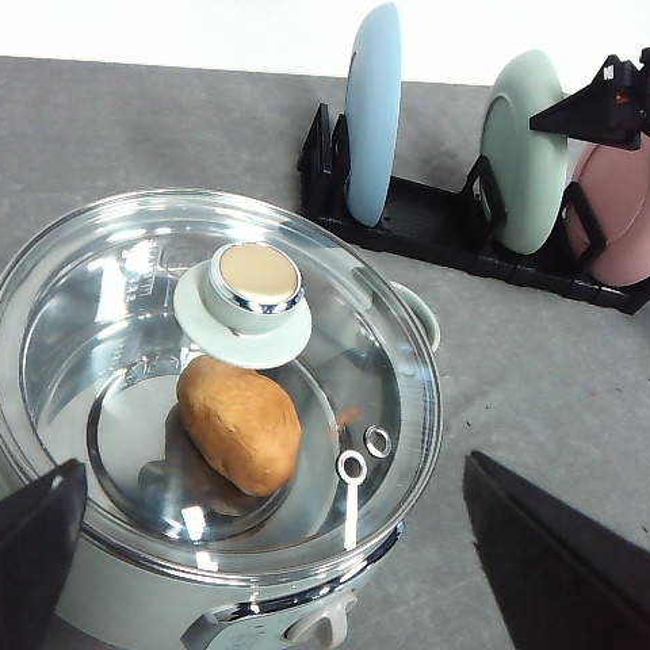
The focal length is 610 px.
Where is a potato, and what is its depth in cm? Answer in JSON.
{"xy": [241, 423], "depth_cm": 35.1}
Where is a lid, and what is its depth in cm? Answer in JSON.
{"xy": [87, 348], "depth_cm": 38.1}
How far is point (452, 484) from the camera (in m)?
0.489
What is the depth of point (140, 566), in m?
0.249
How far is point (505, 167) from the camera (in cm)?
63.0
